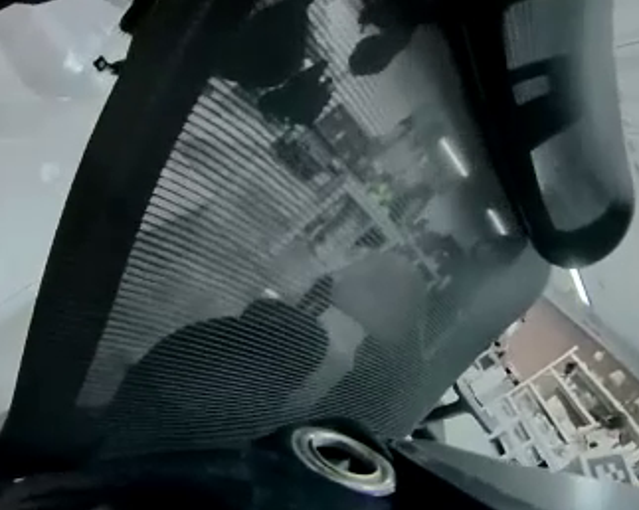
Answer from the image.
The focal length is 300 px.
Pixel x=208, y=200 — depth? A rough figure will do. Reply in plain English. The range from the camera to pixel x=208, y=200 is 159 mm.
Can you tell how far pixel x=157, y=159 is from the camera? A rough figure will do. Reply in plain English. Pixel x=157, y=159 has a depth from the camera of 138 mm.
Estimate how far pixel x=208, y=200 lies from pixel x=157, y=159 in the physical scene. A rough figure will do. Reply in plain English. The 3D distance between pixel x=157, y=159 and pixel x=208, y=200 comes to 33 mm.
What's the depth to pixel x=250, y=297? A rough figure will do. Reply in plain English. The range from the camera to pixel x=250, y=297 is 192 mm.
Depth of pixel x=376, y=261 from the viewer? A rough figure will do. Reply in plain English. The depth of pixel x=376, y=261 is 227 mm.
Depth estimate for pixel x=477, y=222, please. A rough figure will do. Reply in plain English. Seen from the camera, pixel x=477, y=222 lies at a depth of 259 mm.
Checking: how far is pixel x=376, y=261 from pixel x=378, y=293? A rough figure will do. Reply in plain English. Pixel x=376, y=261 and pixel x=378, y=293 sit about 31 mm from each other.
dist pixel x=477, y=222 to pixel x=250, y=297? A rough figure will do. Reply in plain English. Pixel x=477, y=222 and pixel x=250, y=297 sit about 215 mm from each other.
